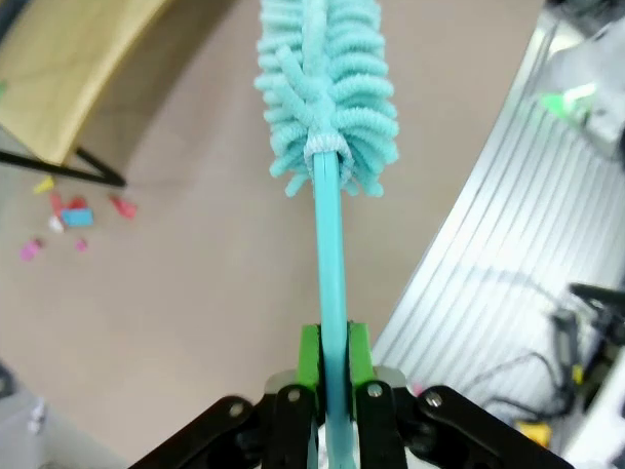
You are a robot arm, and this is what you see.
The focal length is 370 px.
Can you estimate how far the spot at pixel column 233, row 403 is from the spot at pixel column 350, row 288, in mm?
380
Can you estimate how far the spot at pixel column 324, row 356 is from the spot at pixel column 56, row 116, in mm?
355
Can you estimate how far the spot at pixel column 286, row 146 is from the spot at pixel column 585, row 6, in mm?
2152
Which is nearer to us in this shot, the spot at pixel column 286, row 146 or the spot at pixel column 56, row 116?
spot at pixel column 286, row 146
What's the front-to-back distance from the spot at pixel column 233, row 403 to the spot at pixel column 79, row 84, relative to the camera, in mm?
202
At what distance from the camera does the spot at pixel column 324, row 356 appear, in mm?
131
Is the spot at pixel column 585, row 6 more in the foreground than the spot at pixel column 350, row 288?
no
